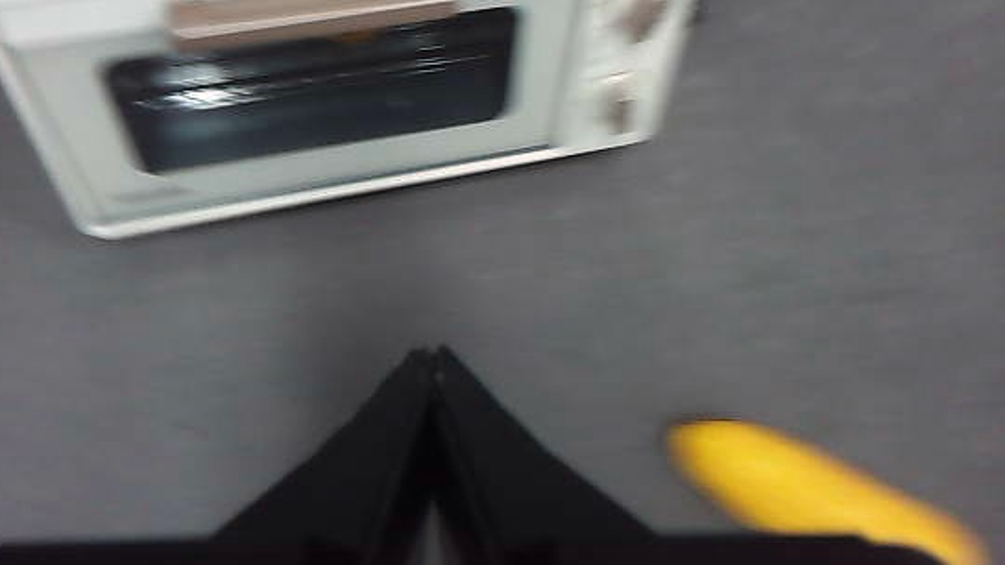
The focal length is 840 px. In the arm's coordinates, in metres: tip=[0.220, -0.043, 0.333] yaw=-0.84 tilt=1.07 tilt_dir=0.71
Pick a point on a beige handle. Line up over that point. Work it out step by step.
Beige handle: pixel (204, 24)
Where the gripper would land: below the picture
Error right in the picture ≈ -0.099 m
Error up in the picture ≈ 0.254 m
Picture right, in the arm's axes = (cos(yaw), sin(yaw)) = (cos(-0.84), sin(-0.84)) = (0.667, -0.745)
Picture up, in the arm's axes = (-sin(yaw), cos(yaw)) = (0.745, 0.667)
Move = error right · picture right + error up · picture up = -0.099 · (0.667, -0.745) + 0.254 · (0.745, 0.667) = (0.123, 0.243) m
Goal = tip + move = (0.220, -0.043) + (0.123, 0.243) = (0.343, 0.200) m
Length of the move = √(0.123² + 0.243²) = 0.272 m
Lined up to begin with (within 0.02 m)? 0.272 ≥ 0.02, so no
